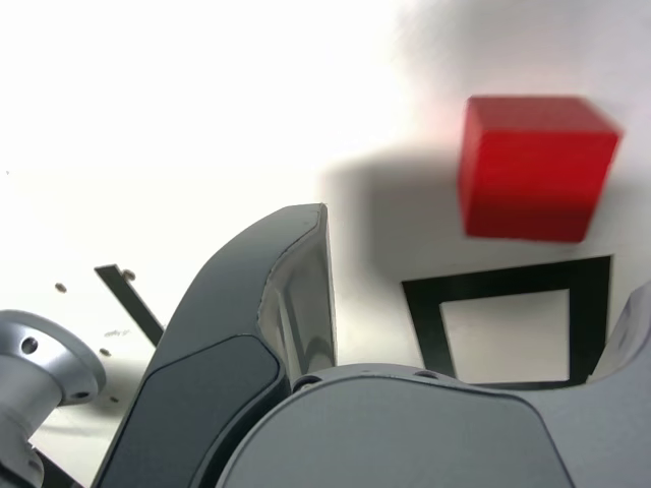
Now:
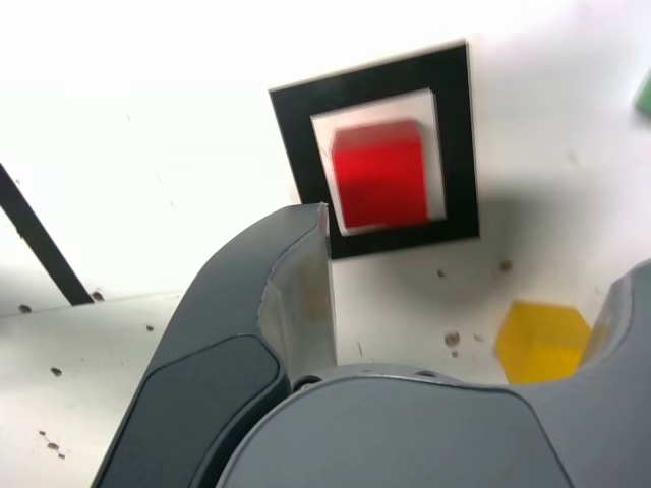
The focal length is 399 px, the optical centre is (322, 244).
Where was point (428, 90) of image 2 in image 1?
[564, 290]
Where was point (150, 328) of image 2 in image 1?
hidden
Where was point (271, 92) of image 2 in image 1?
[402, 282]
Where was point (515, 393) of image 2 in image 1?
on the gripper
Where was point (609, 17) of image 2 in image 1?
out of view
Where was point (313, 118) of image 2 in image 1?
[442, 303]
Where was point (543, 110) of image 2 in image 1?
out of view
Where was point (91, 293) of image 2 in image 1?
hidden
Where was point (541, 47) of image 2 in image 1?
out of view
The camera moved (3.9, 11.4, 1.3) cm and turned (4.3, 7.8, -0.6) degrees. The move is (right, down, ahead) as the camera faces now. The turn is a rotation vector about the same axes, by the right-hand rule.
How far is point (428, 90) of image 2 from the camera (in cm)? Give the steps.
In image 1: (564, 290)
Lens distortion: small
With the camera's turn undone = (564, 290) rotated by (-4.3, -7.8, 0.6) degrees = (497, 319)
Disparity in y = 319 - 90 = 229 px
Pixels from centre = 319 - 244 = 75 px
Depth = (focal length · move down - pixels from centre · move ahead) / disparity = (399 · 11.4 - 75 · 1.3) / 229 = (4548.6 - 97.5) / 229 = 4451.1 / 229 = 19.4 cm
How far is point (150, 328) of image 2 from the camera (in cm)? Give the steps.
In image 1: hidden, so can't triangulate
Estimated depth ≈ 29.4 cm
